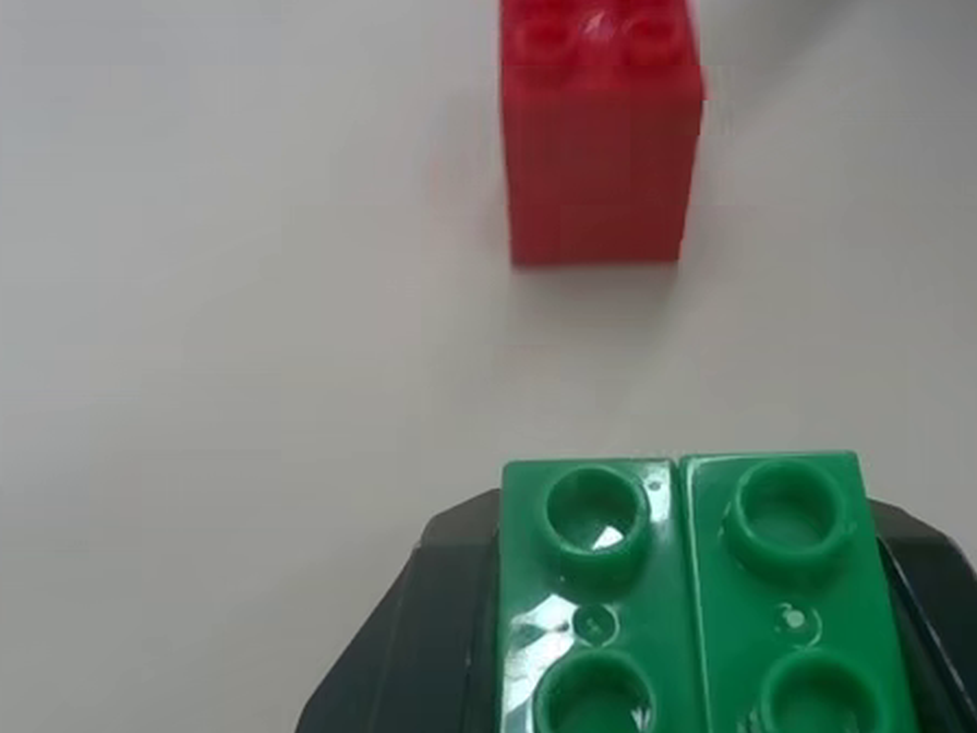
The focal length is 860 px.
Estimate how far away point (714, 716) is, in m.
0.066
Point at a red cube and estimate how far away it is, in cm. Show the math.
Location: (600, 114)
Edges: (503, 115), (701, 108)
Size in pixels = √((701 - 503)² + (115 - 108)²) = 198 px
Actual size ≈ 3.1 cm
Depth = focal length · actual size / size in pixels = 860 · 3.1 / 198 = 13.5 cm
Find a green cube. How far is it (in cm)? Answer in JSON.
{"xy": [714, 659], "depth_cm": 6.8}
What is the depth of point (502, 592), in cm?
7.3
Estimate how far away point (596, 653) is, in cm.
6.7
